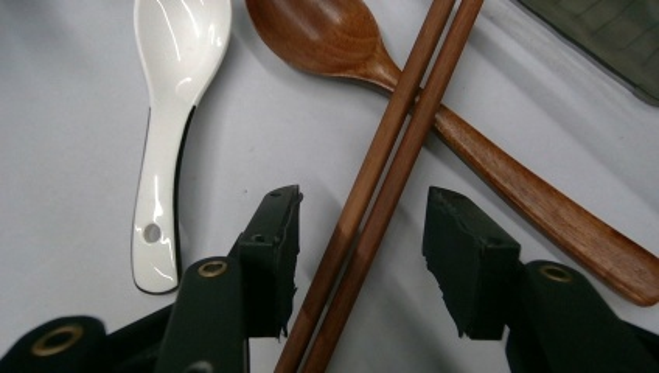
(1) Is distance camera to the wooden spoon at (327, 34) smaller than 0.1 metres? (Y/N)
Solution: N
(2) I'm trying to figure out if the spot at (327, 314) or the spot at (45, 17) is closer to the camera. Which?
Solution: spot at (327, 314)
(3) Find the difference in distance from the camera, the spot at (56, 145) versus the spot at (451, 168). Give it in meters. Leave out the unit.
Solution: 0.021
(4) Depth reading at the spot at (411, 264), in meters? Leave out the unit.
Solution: 0.111
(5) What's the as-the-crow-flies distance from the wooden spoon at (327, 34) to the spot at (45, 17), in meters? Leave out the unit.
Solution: 0.149
